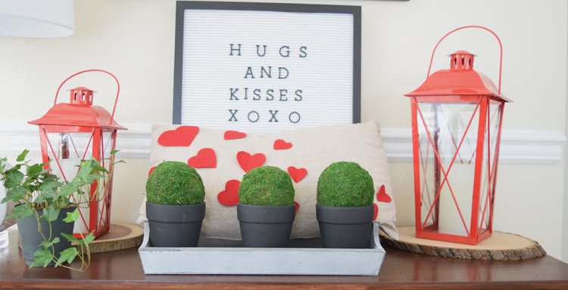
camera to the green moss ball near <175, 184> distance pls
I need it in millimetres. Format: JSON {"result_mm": 1147}
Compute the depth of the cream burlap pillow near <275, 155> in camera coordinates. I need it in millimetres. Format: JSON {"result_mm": 1351}
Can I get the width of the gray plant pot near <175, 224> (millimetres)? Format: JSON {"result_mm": 93}
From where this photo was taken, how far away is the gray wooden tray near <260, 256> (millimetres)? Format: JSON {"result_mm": 1131}
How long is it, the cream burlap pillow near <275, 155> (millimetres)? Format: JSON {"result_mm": 482}
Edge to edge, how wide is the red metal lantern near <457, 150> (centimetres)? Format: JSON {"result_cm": 16.8}
